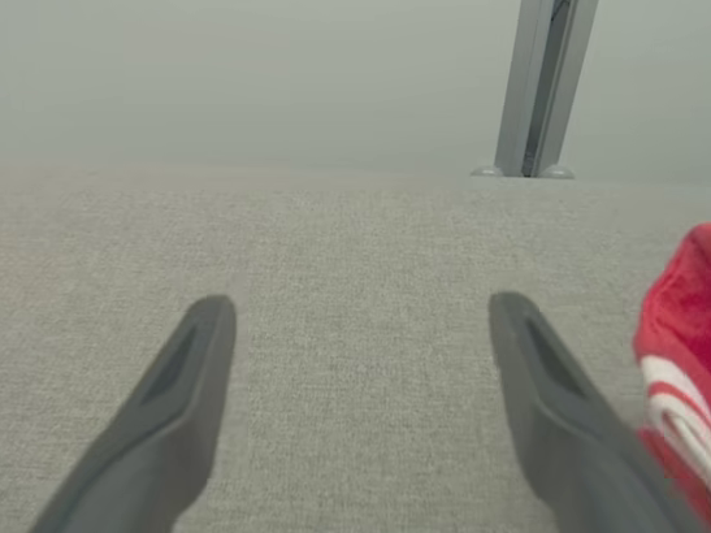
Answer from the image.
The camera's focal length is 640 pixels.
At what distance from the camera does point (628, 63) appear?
Looks like 0.631 m.
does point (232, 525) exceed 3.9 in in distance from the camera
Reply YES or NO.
YES
